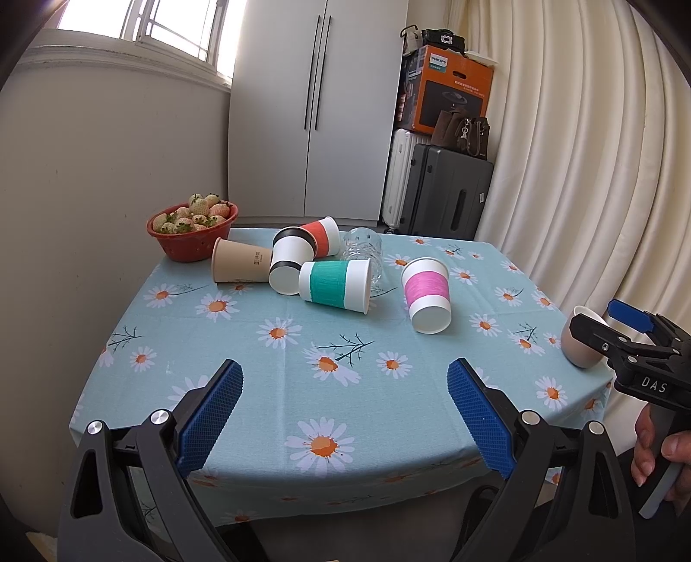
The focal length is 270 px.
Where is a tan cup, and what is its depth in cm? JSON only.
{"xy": [233, 260], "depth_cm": 36.1}
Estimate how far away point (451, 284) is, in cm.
46.8
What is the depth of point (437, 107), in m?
1.131
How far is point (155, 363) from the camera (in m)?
0.247
